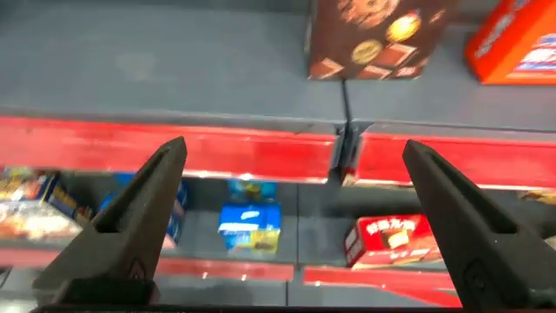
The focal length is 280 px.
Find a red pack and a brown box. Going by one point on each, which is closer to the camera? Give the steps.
Red pack: at (388, 240), depth ≈ 46.9 cm
Brown box: at (373, 36), depth ≈ 19.7 cm
Depths: 19.7 < 46.9
Closer to the camera: brown box
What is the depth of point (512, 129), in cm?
20.2
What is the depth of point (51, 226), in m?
0.52
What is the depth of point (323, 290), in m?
0.58
